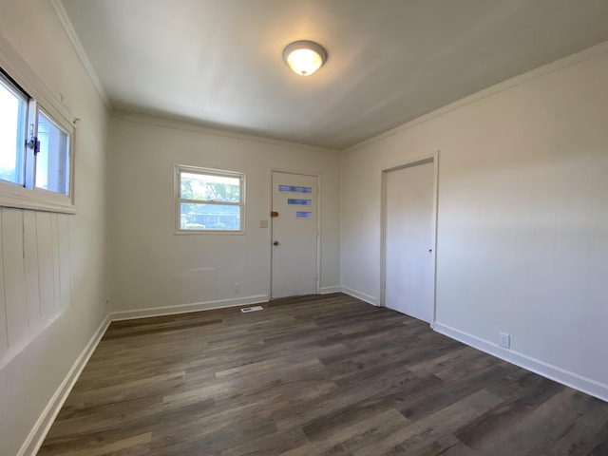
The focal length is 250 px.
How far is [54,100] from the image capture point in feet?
5.31

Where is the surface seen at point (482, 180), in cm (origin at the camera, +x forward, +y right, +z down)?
(254, 184, -48)

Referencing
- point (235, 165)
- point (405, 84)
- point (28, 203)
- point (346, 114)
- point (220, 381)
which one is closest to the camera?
point (28, 203)

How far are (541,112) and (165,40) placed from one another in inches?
124

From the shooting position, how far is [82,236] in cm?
218

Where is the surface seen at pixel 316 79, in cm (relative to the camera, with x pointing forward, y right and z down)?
(235, 12, -142)

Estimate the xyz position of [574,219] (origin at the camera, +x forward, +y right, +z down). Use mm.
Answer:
(1961, 2151, -64)

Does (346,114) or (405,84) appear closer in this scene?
(405,84)

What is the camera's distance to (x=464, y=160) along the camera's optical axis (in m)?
2.70

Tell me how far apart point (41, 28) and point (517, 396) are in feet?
13.1

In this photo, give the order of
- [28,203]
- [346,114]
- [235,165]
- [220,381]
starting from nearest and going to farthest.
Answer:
[28,203], [220,381], [346,114], [235,165]

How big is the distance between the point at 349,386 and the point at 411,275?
78.0 inches

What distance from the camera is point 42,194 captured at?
1.49 meters

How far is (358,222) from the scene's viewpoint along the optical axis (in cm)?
425

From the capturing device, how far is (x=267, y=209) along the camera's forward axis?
4.05 m

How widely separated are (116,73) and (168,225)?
179 cm

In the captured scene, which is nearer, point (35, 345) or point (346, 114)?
point (35, 345)

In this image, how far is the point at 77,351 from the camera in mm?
2012

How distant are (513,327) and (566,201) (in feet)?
3.91

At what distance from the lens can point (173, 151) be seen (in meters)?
3.41

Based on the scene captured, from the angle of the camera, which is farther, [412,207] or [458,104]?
[412,207]

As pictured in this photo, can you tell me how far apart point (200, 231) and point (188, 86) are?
6.12ft

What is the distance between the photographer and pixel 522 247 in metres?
2.25
